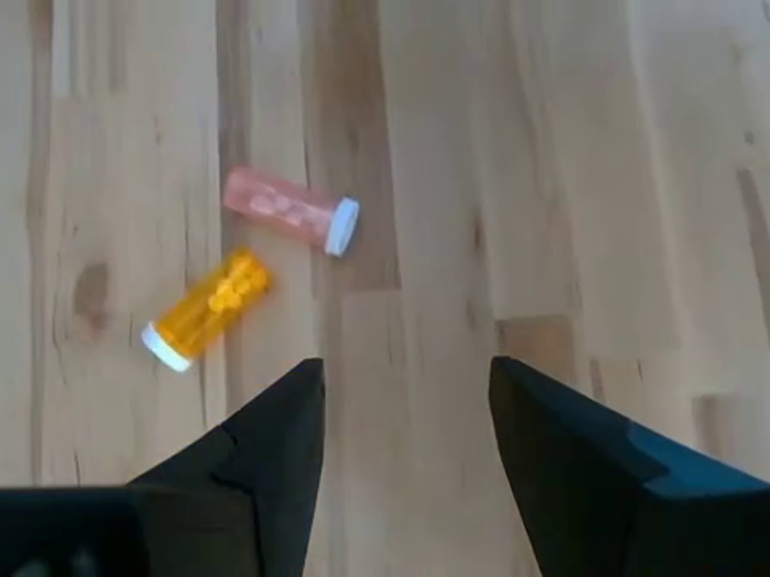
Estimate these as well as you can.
Reading the picture upward from its lower edge, which comes last, the pink bottle at (289, 207) or the orange bottle at (210, 308)?
Answer:
the pink bottle
Suppose the lens faces south horizontally: is the orange bottle at (210, 308) more to the west or east of the image centre?
Answer:
east
Measuring distance in pixels from the image's bottom edge, which of the pink bottle at (289, 207) or the orange bottle at (210, 308) is closer?
Answer:
the orange bottle
If the gripper was sweeping leftward in the camera view to line up with the orange bottle at (210, 308) and stopped now, which describes its error, stopped short or overshot?
Answer:
stopped short
